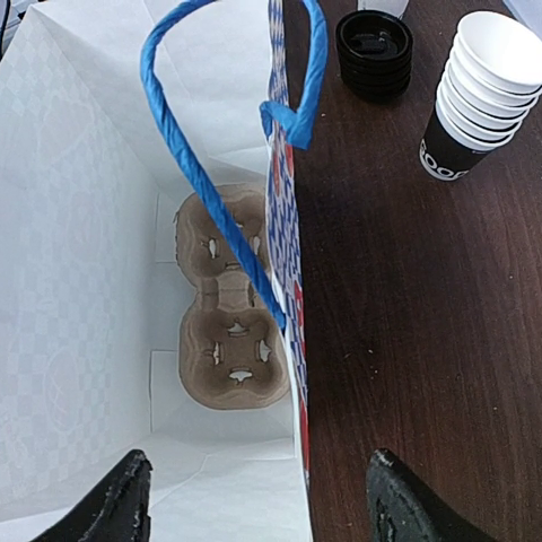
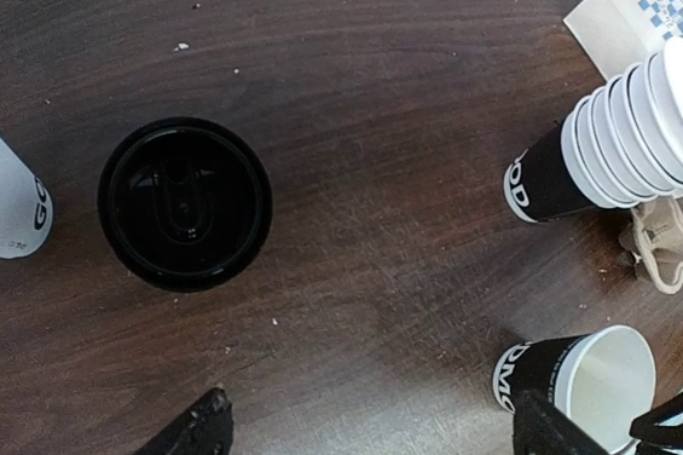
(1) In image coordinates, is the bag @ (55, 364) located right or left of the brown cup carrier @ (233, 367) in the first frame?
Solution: left
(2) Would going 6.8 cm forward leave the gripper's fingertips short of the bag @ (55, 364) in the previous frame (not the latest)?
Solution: yes
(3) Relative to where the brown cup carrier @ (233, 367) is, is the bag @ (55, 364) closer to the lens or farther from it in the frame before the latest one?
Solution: closer
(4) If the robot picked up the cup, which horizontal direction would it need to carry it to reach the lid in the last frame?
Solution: left
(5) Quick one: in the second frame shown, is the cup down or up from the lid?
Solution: down
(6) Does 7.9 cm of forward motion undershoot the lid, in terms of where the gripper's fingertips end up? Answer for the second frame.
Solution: yes
